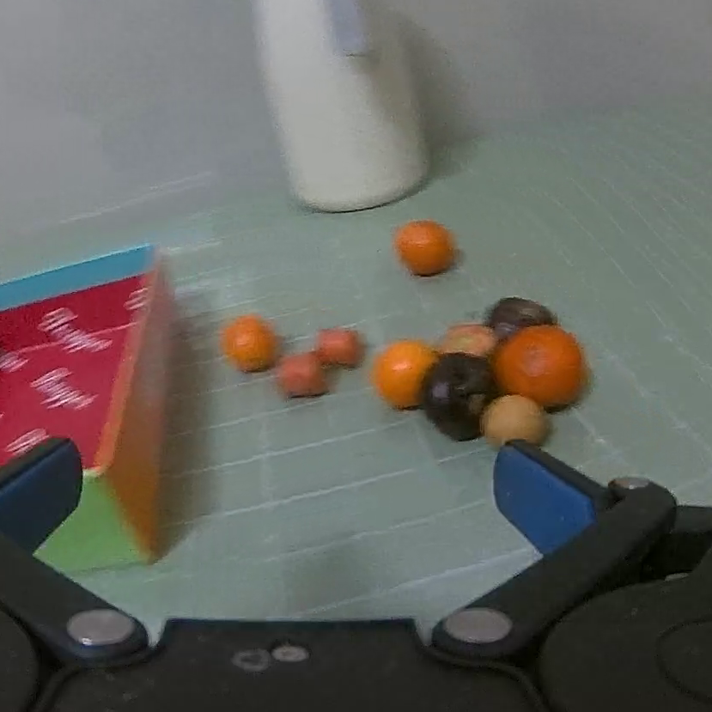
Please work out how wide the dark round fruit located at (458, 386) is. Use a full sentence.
Width-wise, the dark round fruit located at (458, 386) comes in at 31 millimeters.
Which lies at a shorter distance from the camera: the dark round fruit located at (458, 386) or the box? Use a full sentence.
Between the dark round fruit located at (458, 386) and the box, the one that comes first in depth is the dark round fruit.
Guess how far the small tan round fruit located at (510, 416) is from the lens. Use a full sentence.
The distance from the camera to the small tan round fruit located at (510, 416) comes out to 258 millimeters.
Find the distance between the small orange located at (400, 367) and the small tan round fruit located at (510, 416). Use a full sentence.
The vector from the small orange located at (400, 367) to the small tan round fruit located at (510, 416) has a length of 61 millimeters.
